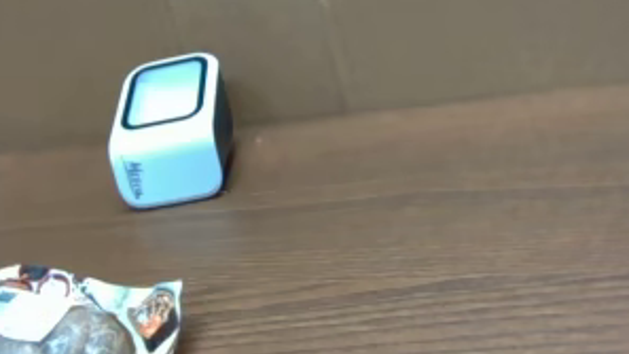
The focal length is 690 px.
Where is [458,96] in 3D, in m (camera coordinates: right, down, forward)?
(0.129, -0.073, 0.616)

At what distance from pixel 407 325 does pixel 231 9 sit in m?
0.363

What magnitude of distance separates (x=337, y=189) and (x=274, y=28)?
0.604 feet

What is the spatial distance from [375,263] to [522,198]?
0.366ft

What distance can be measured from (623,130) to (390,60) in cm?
20.4

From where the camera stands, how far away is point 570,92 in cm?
58.4

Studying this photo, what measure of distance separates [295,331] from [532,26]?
33.6 cm

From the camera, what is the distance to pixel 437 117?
601mm

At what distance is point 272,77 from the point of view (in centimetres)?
65.0

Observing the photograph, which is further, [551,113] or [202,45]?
[202,45]

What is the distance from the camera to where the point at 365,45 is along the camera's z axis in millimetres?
613

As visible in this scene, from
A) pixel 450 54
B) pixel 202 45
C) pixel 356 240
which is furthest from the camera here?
pixel 202 45

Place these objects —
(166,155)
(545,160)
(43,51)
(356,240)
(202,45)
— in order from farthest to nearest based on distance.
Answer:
(43,51), (202,45), (166,155), (545,160), (356,240)

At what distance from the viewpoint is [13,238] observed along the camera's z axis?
57.8 centimetres

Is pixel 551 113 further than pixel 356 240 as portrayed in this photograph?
Yes

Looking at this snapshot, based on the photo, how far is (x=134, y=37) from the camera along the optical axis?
66.5 cm

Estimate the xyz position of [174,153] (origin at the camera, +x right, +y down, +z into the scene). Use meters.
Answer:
(-0.111, -0.019, 0.542)

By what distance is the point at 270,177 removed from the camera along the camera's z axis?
57.4 cm

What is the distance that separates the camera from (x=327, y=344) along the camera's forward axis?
0.380 metres

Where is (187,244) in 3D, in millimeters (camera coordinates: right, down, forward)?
(-94, 49, 507)

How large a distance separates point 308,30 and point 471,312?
12.99 inches

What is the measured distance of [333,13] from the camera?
1.985 ft

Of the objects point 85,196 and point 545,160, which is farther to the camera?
point 85,196
